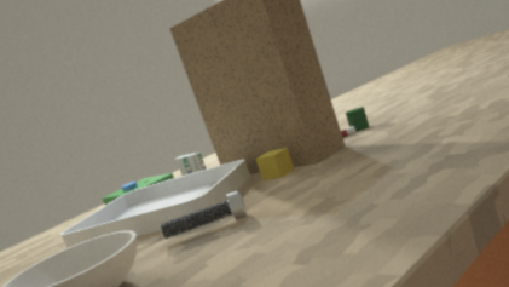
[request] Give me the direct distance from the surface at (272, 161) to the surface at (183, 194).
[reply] 151 millimetres
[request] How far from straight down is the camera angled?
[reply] 83 degrees
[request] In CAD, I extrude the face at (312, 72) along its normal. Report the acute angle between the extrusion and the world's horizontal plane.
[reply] 0 degrees
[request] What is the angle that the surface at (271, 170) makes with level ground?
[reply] 89 degrees
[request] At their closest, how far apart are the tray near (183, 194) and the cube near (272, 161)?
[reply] 31 millimetres
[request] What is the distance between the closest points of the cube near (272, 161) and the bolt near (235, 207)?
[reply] 101 millimetres
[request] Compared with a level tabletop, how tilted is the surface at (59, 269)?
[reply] 61 degrees
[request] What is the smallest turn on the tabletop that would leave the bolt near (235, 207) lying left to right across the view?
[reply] 3 degrees
